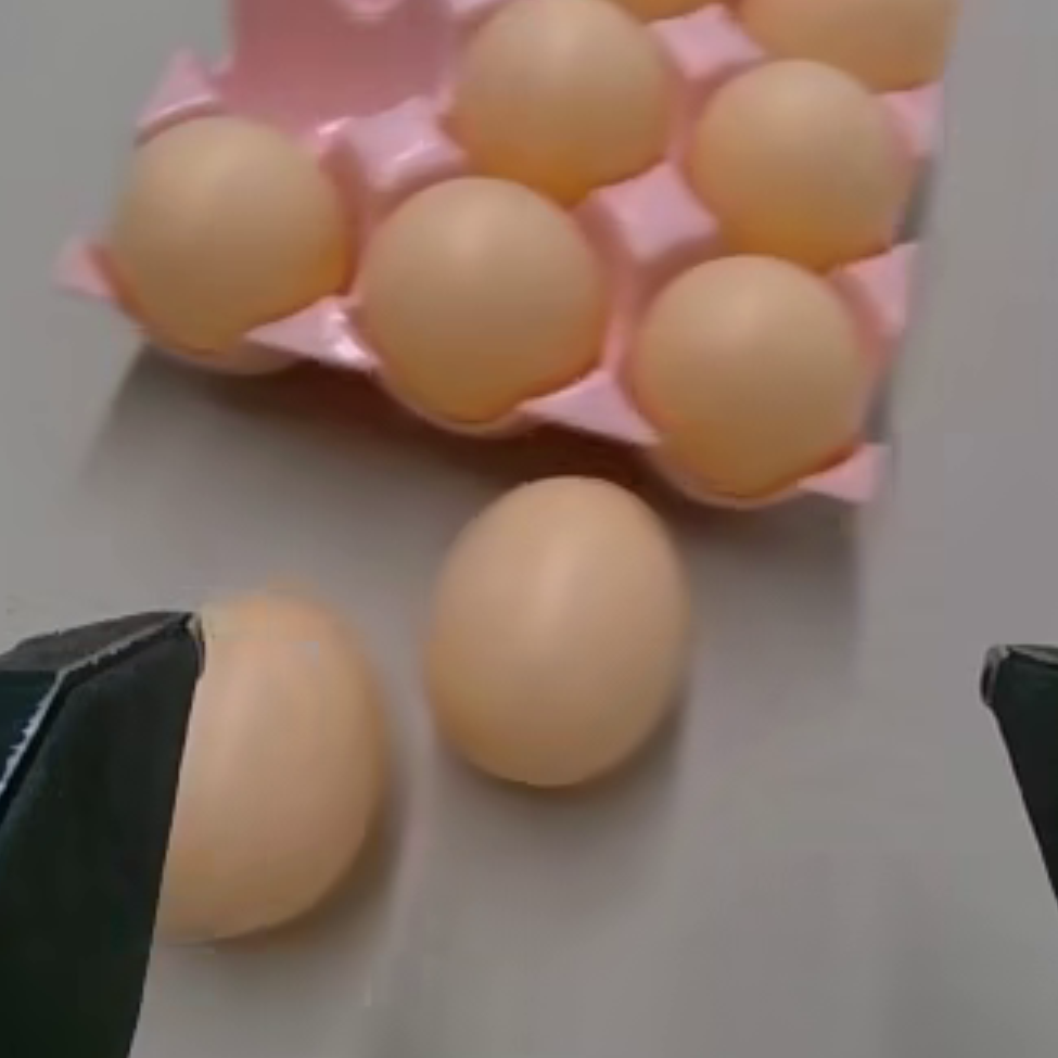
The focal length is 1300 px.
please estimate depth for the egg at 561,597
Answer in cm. 17.9
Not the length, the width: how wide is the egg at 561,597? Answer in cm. 3.7
